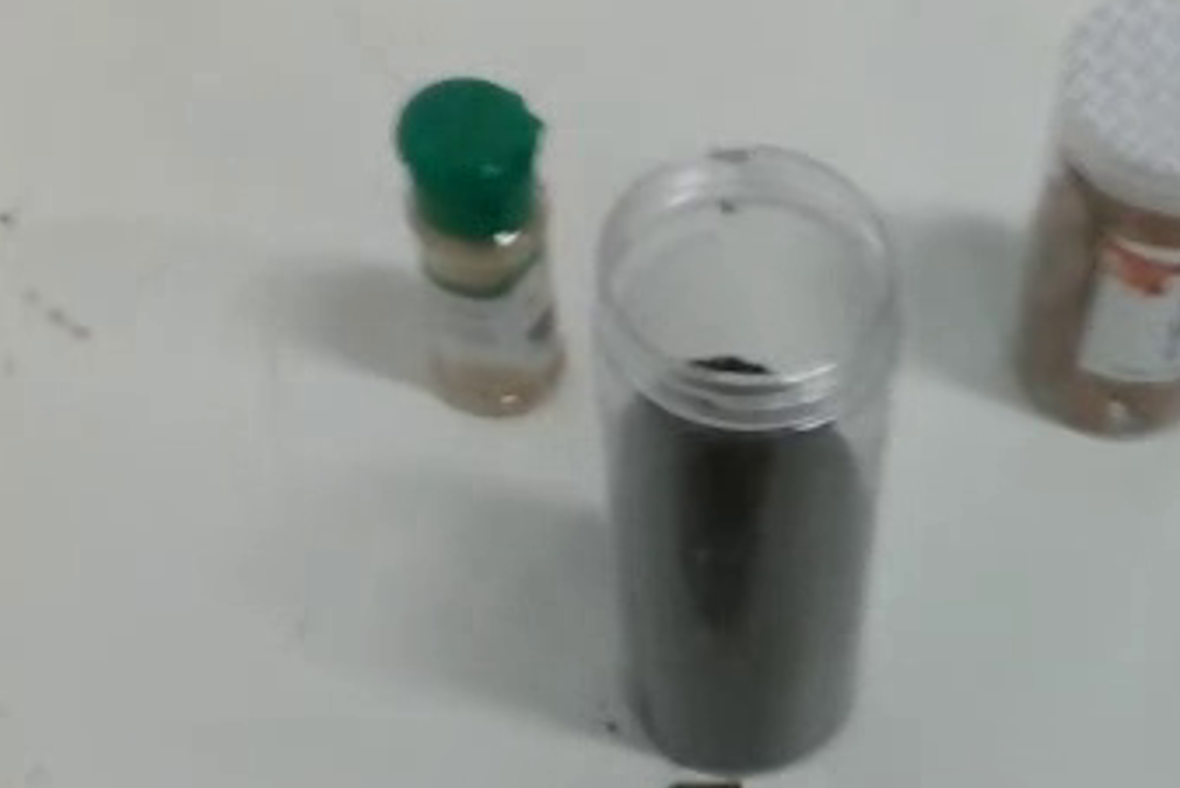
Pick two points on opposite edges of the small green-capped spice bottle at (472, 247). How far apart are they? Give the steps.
True span ≈ 3.2 cm
Edges: (421, 252), (543, 241)
Span in pixels = √((543 - 421)² + (252 - 241)²) = 122 px
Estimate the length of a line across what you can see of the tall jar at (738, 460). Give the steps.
True span ≈ 5.9 cm
Edges: (611, 460), (880, 460)
Span in pixels = 880 - 611 = 269 px
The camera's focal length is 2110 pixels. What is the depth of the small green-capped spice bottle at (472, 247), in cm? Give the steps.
Depth = focal length × true span / span in pixels = 2110 × 3.2 / 122 = 55.3 cm
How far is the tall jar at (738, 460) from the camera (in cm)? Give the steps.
Depth = focal length × true span / span in pixels = 2110 × 5.9 / 269 = 46.3 cm
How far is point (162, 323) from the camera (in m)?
0.624
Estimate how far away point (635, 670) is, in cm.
54.7
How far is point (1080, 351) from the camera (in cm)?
59.7
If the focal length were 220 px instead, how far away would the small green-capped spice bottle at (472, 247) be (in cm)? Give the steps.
Depth = focal length × true span / span in pixels = 220 × 3.2 / 122 = 5.8 cm
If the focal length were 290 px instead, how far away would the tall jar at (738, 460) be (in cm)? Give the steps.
Depth = focal length × true span / span in pixels = 290 × 5.9 / 269 = 6.4 cm
